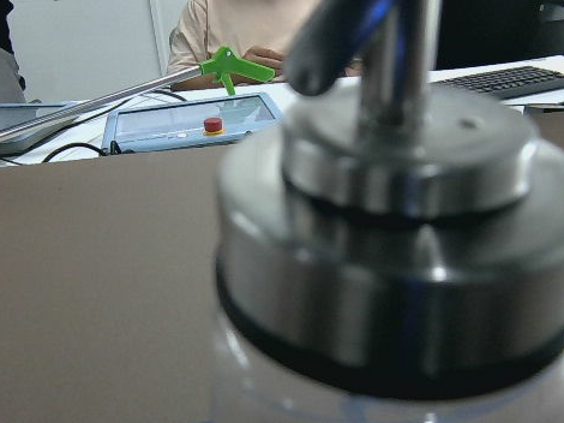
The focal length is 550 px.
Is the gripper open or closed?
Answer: The gripper can't be seen in this view, so I can't tell.
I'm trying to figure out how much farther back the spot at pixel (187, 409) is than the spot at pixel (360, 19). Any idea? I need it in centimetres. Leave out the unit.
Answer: 6.8
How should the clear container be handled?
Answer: Hold it upright by its body and grip gently.
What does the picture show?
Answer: A shiny metal pump top on a clear container is close to the camera, with a brown surface, a green grabber tool, a control panel with a red button, a keyboard and a seated person behind it.
